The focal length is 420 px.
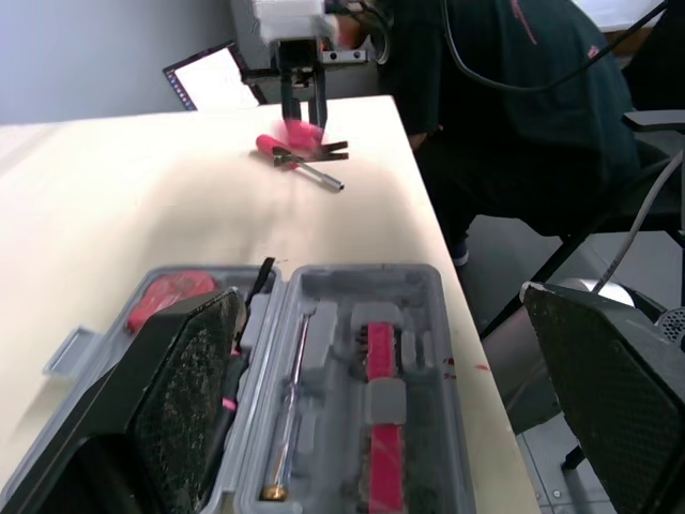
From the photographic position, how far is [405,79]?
2.538 ft

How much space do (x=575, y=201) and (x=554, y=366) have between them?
2.789ft

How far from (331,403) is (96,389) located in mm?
208

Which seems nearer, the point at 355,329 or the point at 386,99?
the point at 355,329

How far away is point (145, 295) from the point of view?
13.07 inches

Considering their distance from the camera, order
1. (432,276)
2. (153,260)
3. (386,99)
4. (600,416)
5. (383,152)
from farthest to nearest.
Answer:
(386,99)
(383,152)
(153,260)
(432,276)
(600,416)

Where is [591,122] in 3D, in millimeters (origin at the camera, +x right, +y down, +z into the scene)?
(452, -247, 763)

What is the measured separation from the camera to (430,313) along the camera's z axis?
302 mm

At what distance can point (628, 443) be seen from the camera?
2.63 inches

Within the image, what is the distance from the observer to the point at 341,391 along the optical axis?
0.856 ft

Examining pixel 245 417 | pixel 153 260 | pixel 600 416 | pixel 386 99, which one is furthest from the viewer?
pixel 386 99

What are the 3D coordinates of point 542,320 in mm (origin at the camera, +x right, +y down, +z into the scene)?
(46, 15, 98)

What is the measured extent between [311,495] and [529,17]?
32.67 inches

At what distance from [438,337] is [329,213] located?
19.8 centimetres

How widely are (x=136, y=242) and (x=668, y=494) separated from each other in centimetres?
44.4

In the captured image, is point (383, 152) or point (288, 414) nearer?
point (288, 414)

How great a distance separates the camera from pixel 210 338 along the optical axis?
0.083 metres

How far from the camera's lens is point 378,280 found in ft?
1.062

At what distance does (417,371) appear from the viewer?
263 millimetres

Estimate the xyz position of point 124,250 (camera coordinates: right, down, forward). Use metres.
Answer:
(-0.215, -0.008, 0.411)

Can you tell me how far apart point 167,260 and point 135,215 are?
11.1 cm

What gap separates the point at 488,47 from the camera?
2.468 feet

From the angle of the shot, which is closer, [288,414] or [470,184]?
[288,414]
